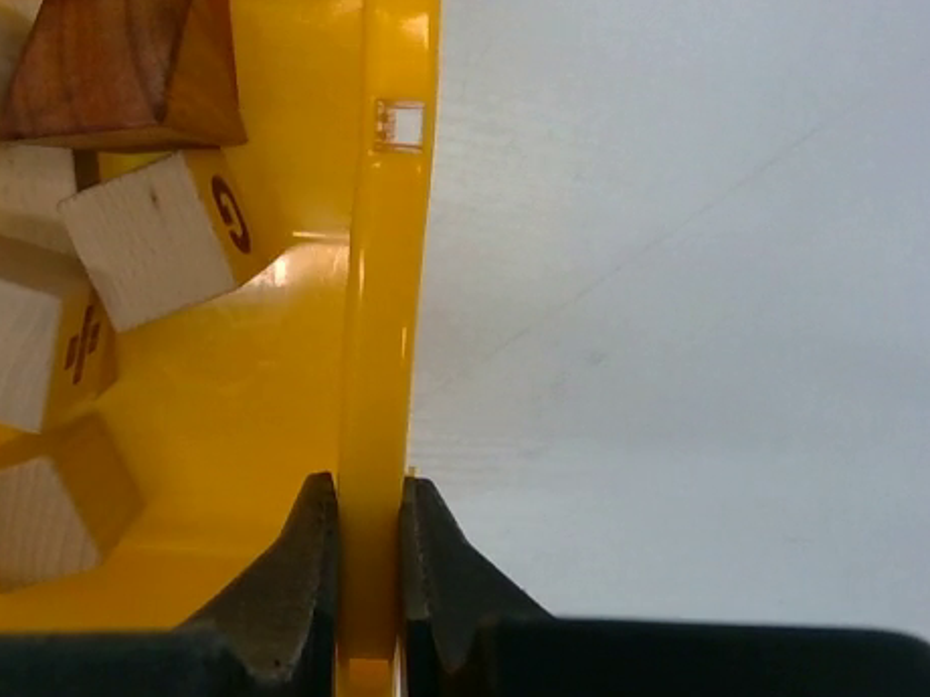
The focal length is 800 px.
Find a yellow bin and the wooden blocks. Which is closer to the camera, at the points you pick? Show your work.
Yellow bin: at (387, 247), depth ~ 10.8 cm
Wooden blocks: at (156, 237), depth ~ 16.2 cm
Depths: 10.8 < 16.2
Answer: yellow bin
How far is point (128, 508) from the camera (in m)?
0.199
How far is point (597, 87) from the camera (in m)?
0.216
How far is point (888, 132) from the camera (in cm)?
23.1
